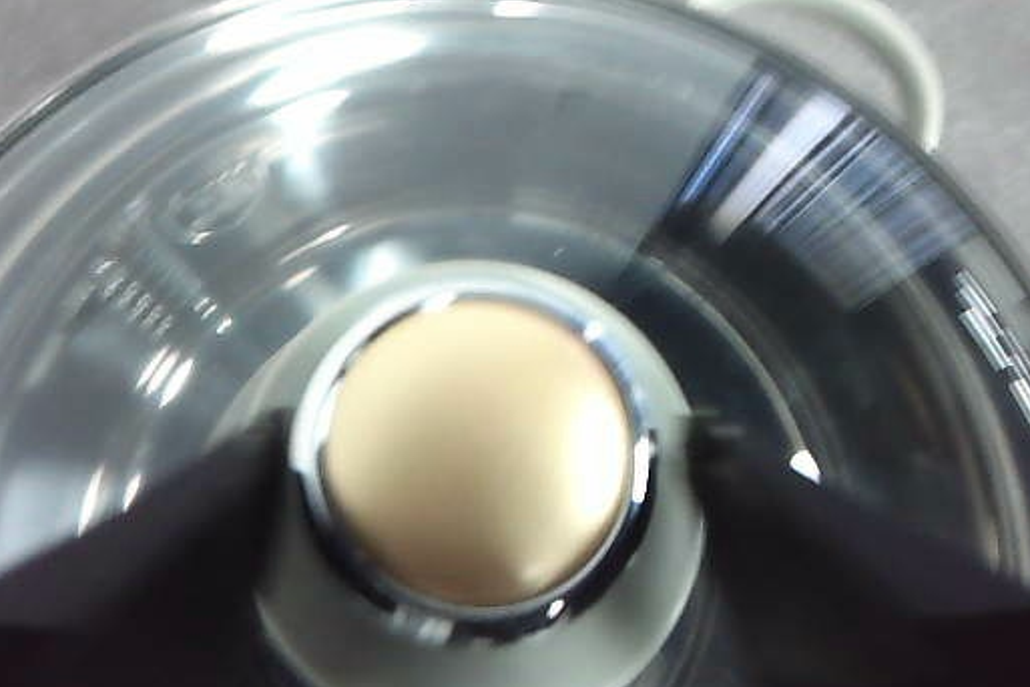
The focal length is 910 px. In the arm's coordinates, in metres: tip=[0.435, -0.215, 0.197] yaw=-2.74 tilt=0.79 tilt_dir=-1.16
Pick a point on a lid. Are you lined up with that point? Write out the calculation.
Lid: pixel (145, 274)
Going straight down, the gripper lands at: (488, 434)
Gap right in the picture ≈ -0.079 m
Gap up in the picture ≈ 0.052 m
Picture right, in the arm's axes = (cos(yaw), sin(yaw)) = (cos(-2.74), sin(-2.74)) = (-0.920, -0.391)
Picture up, in the arm's axes = (-sin(yaw), cos(yaw)) = (0.391, -0.920)
Move = gap right × picture right + gap up × picture up = -0.079 × (-0.920, -0.391) + 0.052 × (0.391, -0.920) = (0.093, -0.017) m
New position = tip + move = (0.435, -0.215) + (0.093, -0.017) = (0.528, -0.232) m
Distance to move = √(0.093² + (-0.017)²) = 0.095 m
Lined up (within 0.02 m)? 0.095 ≥ 0.02, so no
